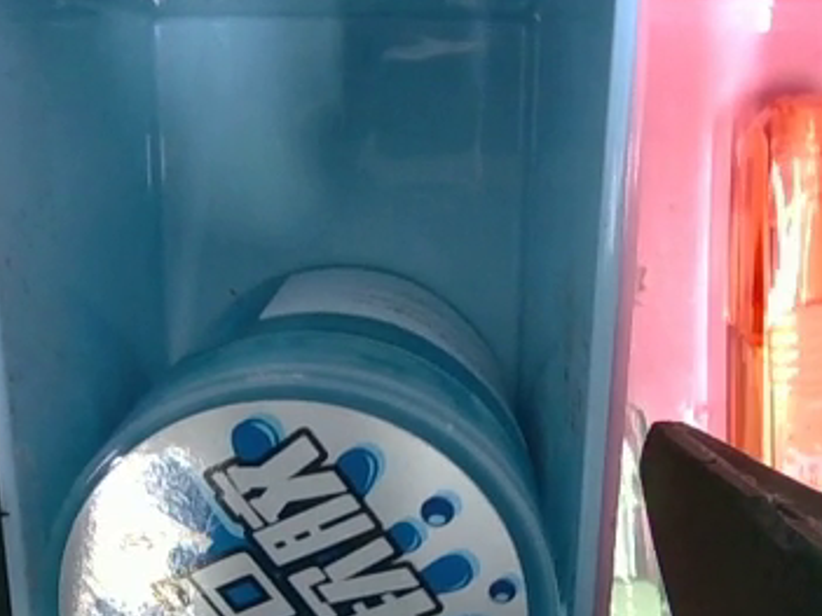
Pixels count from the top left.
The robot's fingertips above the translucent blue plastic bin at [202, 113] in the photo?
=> no
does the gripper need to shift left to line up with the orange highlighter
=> no
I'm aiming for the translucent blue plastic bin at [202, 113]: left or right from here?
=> left
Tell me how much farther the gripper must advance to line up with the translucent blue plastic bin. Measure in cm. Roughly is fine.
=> 6
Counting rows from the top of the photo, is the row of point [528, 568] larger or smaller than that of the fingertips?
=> larger
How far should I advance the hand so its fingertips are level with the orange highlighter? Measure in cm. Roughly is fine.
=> 3
